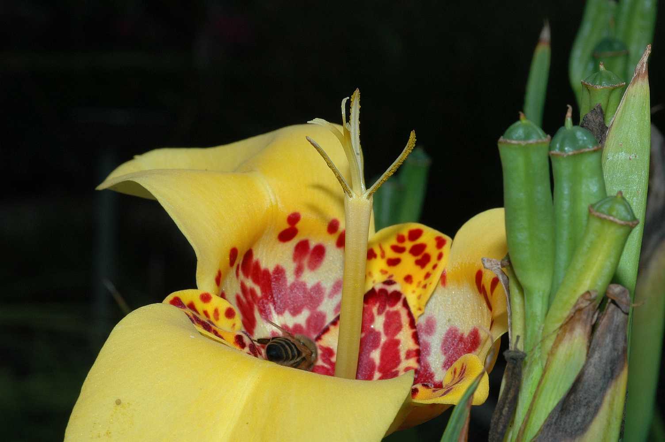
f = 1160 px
The pale yellow staminal column: less than 5 inches from camera? Answer in JSON.
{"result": false}
What is the distance between the camera and the large yellow petal located at (464, 300) in inches? Answer in JSON.
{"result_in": 8.3}
Of the two, the spot at pixel (146, 320) and the curved yellow outer tepal located at (239, 190), which is closest to the camera? Answer in JSON.
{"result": "spot at pixel (146, 320)"}
How far away from the viewer does the red spotted inner petal located at (377, 337) sit in inches? Answer in JSON.
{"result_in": 8.6}
So how far away from us is the spot at pixel (648, 364) in this picture in inches? Answer in JSON.
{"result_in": 8.4}
